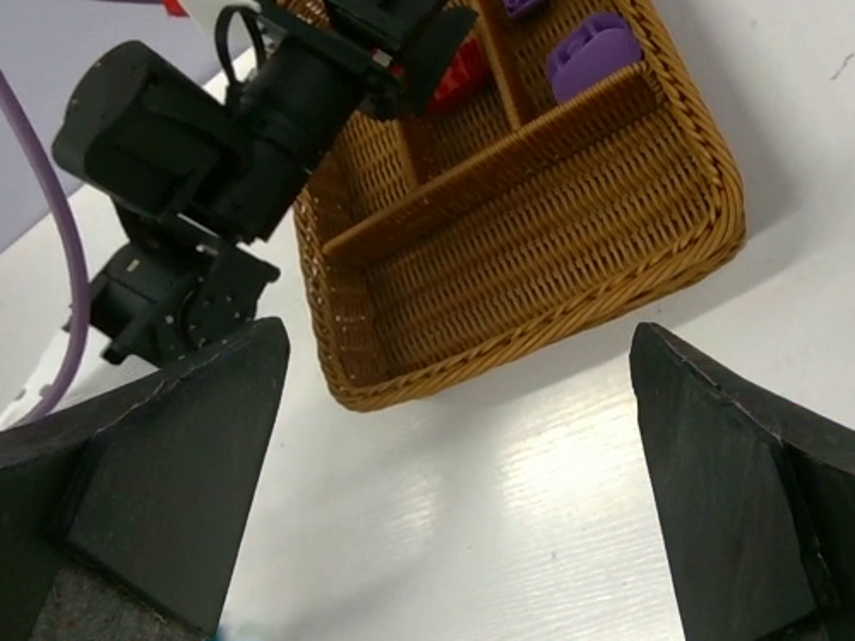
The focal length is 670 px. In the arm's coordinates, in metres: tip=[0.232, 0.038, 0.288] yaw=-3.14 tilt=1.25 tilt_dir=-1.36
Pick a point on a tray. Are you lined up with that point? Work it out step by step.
Tray: at (518, 208)
Spot straight below the gripper: (738, 421)
Offset right in the picture ≈ -0.130 m
Offset up in the picture ≈ 0.150 m
Picture right, in the arm's axes = (cos(yaw), sin(yaw)) = (cos(-3.14), sin(-3.14)) = (-1.000, -0.002)
Picture up, in the arm's axes = (-sin(yaw), cos(yaw)) = (0.002, -1.000)
Move = offset right × picture right + offset up × picture up = -0.130 × (-1.000, -0.002) + 0.150 × (0.002, -1.000) = (0.130, -0.150) m
New position = tip + move = (0.232, 0.038) + (0.130, -0.150) = (0.362, -0.112) m
Length of the move = √(0.130² + (-0.150)²) = 0.198 m
Lined up (within 0.02 m)? 0.198 ≥ 0.02, so no
